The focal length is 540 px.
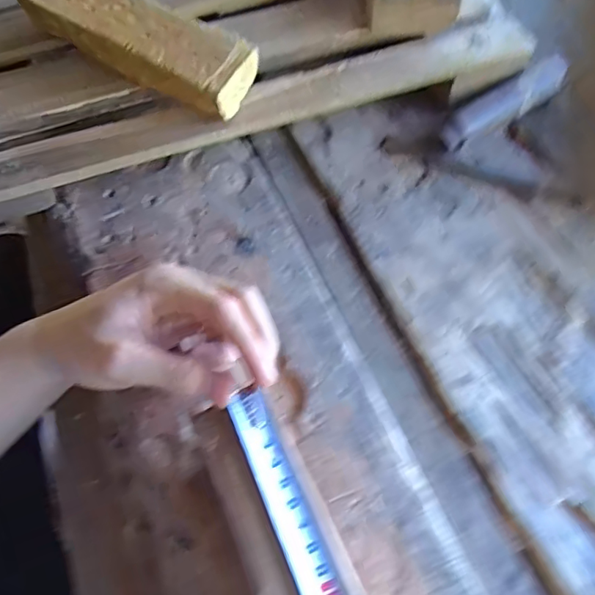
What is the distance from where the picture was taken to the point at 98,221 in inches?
16.56

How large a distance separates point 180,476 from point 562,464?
22.3cm

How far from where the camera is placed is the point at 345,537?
1.015 ft

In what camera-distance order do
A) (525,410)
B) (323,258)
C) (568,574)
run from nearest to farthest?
(568,574) → (525,410) → (323,258)

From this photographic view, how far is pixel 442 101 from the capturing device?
451 mm

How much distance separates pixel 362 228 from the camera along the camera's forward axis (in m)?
0.413

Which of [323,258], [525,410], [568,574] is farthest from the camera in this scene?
[323,258]

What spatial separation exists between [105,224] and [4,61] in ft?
0.648

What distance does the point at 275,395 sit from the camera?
1.144ft

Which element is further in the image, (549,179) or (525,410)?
(549,179)

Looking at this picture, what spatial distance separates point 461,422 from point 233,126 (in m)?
0.267

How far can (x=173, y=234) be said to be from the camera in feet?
1.358

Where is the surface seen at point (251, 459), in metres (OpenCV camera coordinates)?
(-0.023, 0.078, 0.268)

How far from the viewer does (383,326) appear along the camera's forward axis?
37.6cm

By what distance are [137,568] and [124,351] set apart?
13.6cm

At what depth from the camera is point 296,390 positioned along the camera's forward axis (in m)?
0.354

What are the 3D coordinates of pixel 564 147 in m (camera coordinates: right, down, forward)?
(0.215, -0.122, 0.436)

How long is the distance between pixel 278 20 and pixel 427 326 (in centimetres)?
30.9

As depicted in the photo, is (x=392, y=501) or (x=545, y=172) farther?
(x=545, y=172)

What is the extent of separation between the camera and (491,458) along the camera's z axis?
0.331m

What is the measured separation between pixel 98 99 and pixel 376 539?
383 mm

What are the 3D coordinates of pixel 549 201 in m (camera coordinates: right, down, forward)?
(0.190, -0.073, 0.411)
